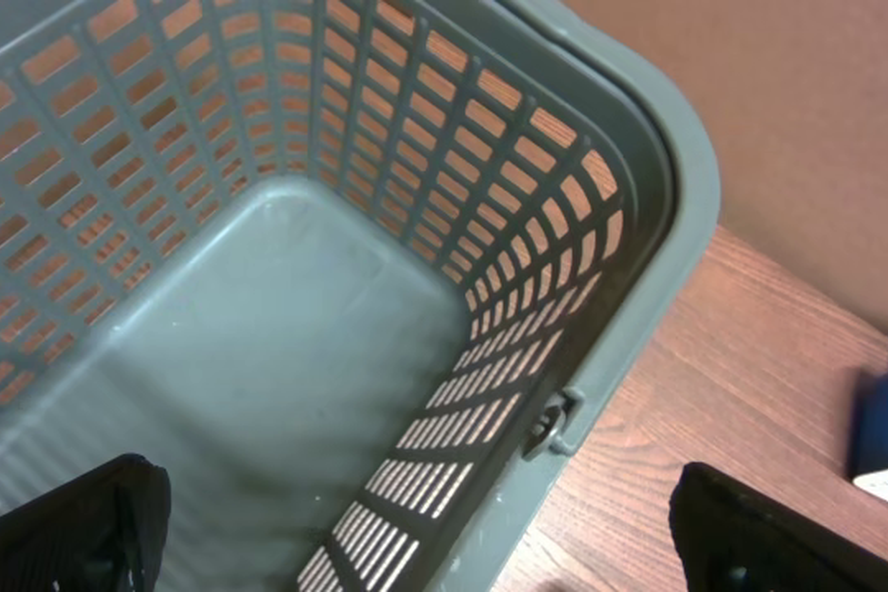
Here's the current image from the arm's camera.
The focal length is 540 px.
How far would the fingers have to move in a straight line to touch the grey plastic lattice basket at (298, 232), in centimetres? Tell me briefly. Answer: 39.8 cm.
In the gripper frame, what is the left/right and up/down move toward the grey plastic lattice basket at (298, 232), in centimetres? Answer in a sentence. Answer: It's 10.2 cm to the left and 8.3 cm down in the gripper's frame.
